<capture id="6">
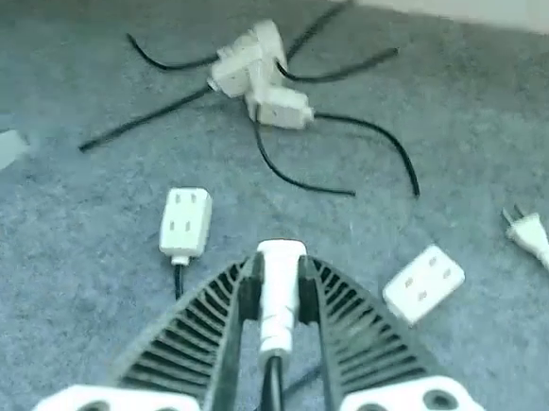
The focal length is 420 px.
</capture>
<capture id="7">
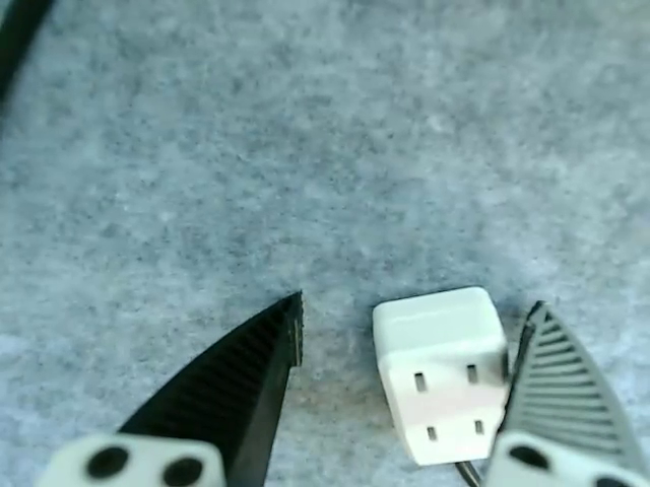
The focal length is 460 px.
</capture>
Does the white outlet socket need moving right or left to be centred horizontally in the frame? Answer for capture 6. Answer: right
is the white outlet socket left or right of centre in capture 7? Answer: right
